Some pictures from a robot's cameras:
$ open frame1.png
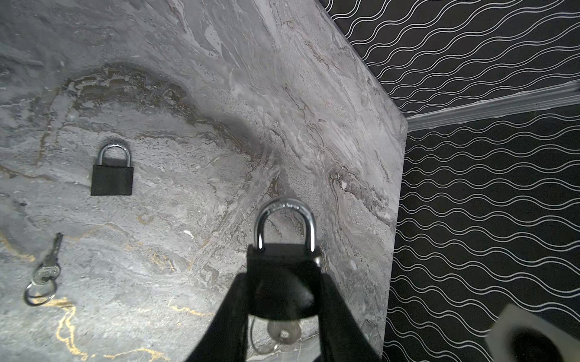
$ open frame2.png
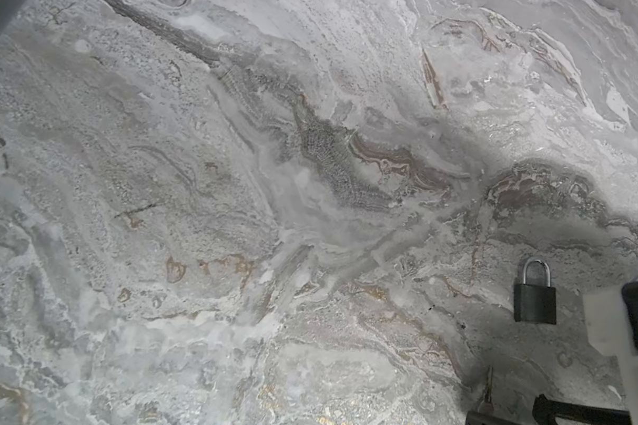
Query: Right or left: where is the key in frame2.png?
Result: right
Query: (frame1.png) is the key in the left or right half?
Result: left
